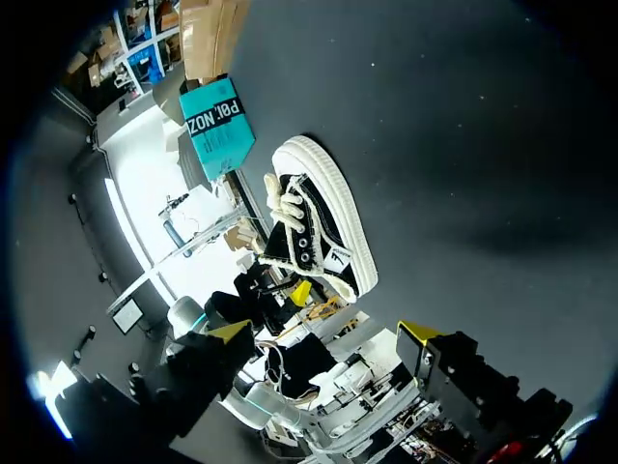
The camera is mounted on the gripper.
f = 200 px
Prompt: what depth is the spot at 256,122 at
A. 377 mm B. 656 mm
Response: A

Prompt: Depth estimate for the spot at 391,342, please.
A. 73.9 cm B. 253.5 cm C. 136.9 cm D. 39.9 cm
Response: B

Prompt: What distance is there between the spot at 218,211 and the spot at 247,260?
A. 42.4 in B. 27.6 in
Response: A

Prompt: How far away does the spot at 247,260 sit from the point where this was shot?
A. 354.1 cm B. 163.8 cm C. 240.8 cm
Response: A

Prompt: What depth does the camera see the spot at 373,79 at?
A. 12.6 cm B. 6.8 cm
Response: A

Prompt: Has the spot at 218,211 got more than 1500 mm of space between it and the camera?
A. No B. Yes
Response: B

